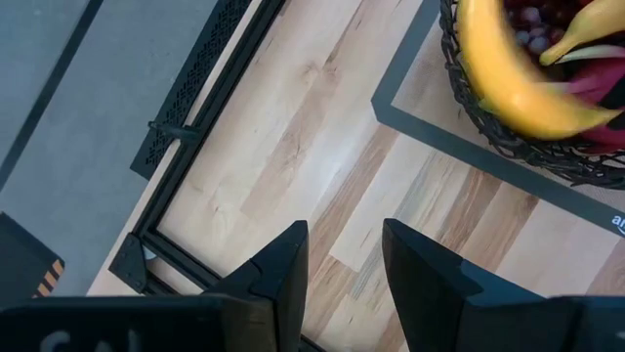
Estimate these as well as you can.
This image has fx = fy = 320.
How far away from the viewer does the spot at x=240, y=76 sit? -> 17.5 inches
The spot at x=101, y=40 is how far from the camera? -> 61.3 inches
Depth to the spot at x=282, y=303, please. -> 2.5 inches
Where along the depth axis is the spot at x=414, y=70, counting from the camera? -> 15.8 inches
How far back from the lens is the spot at x=323, y=326? -> 15.7 inches
